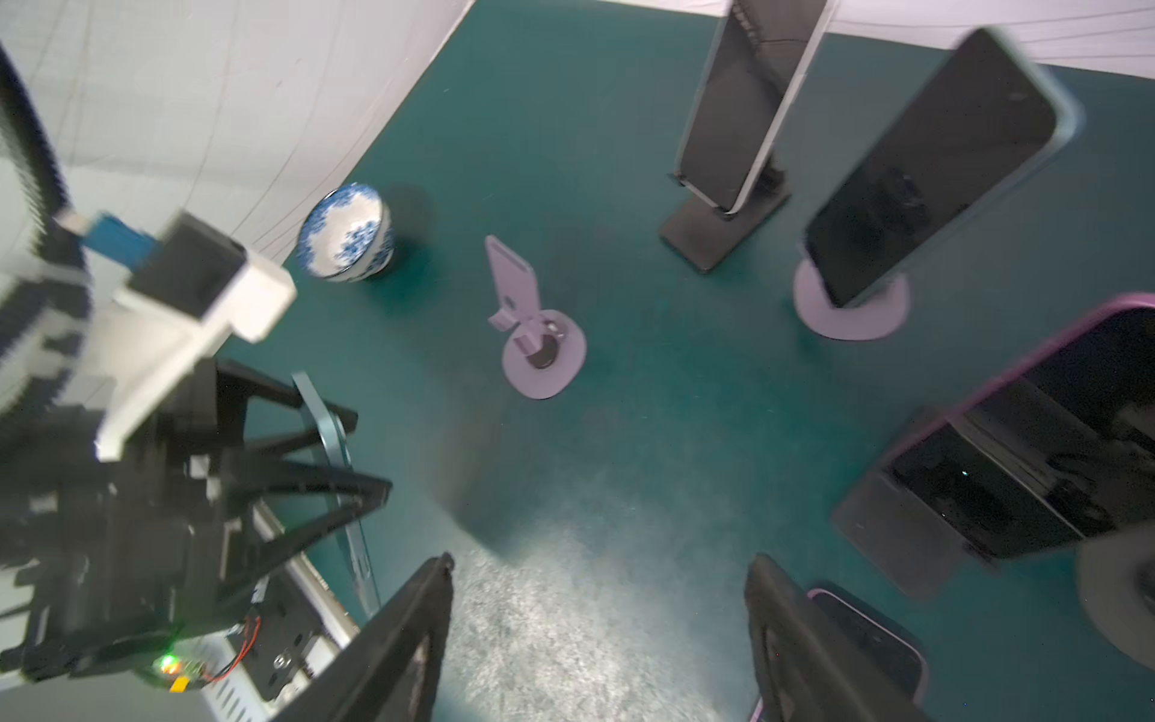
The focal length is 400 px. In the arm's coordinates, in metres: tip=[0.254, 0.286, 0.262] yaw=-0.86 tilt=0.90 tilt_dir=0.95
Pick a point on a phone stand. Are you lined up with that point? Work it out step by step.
Phone stand: pixel (539, 372)
Where the gripper would land if it went straight down: (684, 545)
Offset right in the picture ≈ -0.126 m
Offset up in the picture ≈ 0.144 m
Picture right, in the arm's axes = (cos(yaw), sin(yaw)) = (cos(-0.86), sin(-0.86)) = (0.652, -0.758)
Picture up, in the arm's axes = (-sin(yaw), cos(yaw)) = (0.758, 0.652)
Move = offset right * picture right + offset up * picture up = -0.126 * (0.652, -0.758) + 0.144 * (0.758, 0.652) = (0.027, 0.189) m
Target = tip + move = (0.254, 0.286) + (0.027, 0.189) = (0.281, 0.475) m
Distance to move = sqrt(0.027^2 + 0.189^2) = 0.191 m
Lined up (within 0.02 m)? 0.191 >= 0.02, so no
